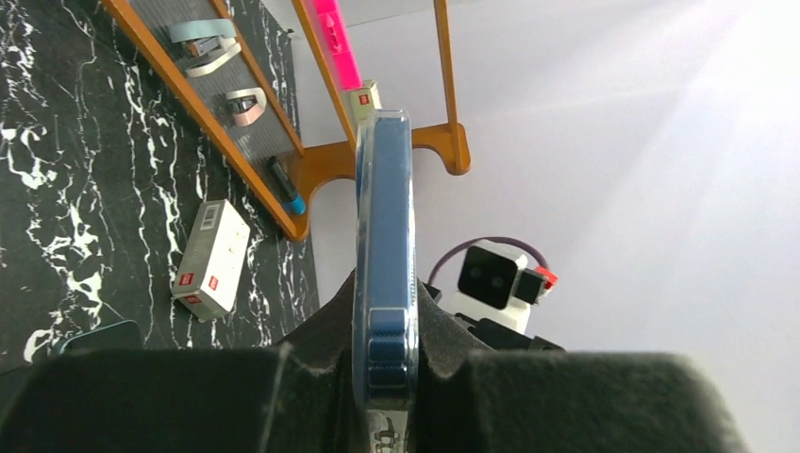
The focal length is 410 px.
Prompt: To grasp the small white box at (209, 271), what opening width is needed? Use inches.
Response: About 2.3 in

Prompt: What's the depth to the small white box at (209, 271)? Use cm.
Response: About 39.1 cm

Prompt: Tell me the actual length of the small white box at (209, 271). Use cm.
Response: About 12.2 cm

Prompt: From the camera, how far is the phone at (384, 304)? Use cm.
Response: About 6.9 cm

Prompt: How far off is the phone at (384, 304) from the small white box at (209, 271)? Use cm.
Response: About 36.7 cm

